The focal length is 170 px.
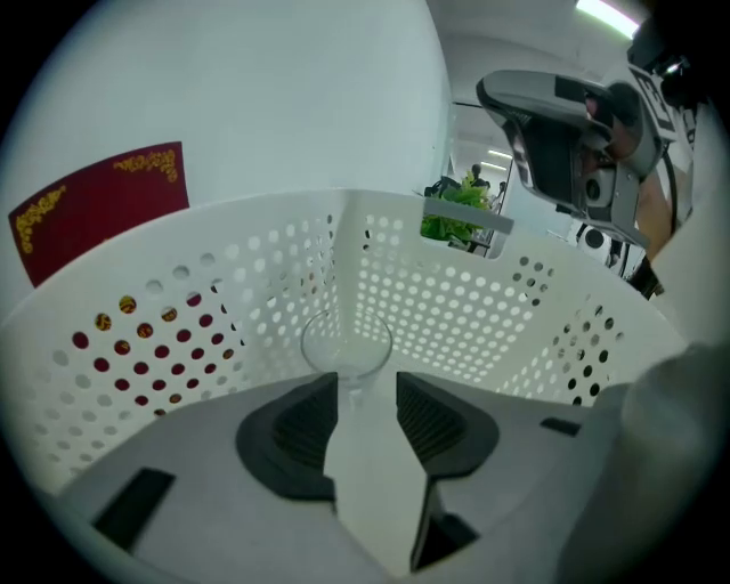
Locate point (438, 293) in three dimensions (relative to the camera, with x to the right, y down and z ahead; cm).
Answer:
(7.4, 0.2, 16.9)

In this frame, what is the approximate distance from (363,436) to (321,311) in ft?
0.534

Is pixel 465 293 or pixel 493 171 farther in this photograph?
pixel 493 171

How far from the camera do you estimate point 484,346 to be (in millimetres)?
167

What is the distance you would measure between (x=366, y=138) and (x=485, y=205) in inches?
16.62

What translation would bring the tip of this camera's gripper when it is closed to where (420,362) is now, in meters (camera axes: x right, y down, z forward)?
(0.067, 0.044, 0.112)

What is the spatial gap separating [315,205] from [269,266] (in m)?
0.064

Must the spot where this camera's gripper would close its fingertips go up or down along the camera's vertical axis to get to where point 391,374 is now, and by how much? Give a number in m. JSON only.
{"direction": "down", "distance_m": 0.068}

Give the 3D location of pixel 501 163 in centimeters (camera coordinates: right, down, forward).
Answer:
(226.1, -214.9, 203.0)

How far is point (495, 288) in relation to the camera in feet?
0.456

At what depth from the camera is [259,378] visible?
130 millimetres

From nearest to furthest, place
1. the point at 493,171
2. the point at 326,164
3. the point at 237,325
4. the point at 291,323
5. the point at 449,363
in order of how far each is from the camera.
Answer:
the point at 237,325 → the point at 291,323 → the point at 449,363 → the point at 326,164 → the point at 493,171

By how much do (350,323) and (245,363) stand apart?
0.148 meters

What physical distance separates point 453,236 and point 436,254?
320mm

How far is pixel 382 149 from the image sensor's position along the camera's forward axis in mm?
559

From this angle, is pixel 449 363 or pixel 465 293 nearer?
pixel 465 293

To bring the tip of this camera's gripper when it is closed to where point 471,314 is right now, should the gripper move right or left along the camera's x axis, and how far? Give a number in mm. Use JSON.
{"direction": "right", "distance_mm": 101}

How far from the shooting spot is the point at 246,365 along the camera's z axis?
0.379ft

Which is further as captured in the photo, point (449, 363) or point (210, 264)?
point (449, 363)

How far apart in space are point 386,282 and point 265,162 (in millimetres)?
302

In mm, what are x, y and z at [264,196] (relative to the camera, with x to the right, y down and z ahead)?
(-65, -61, 92)

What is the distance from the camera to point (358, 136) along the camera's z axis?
0.417 meters

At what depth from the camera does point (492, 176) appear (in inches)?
86.99

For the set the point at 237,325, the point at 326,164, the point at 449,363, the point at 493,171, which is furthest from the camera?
the point at 493,171

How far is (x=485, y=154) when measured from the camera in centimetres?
210.7

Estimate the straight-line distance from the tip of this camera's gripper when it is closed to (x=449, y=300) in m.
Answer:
0.106

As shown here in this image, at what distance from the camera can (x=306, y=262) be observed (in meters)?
0.148
